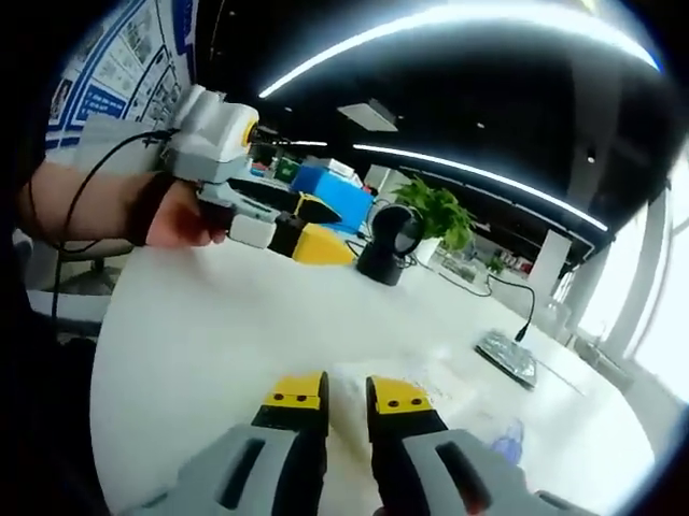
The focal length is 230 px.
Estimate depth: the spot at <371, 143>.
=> 486.1 centimeters
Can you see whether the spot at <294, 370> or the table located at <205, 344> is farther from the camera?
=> the spot at <294, 370>
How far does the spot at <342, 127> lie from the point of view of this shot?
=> 475.6 centimeters
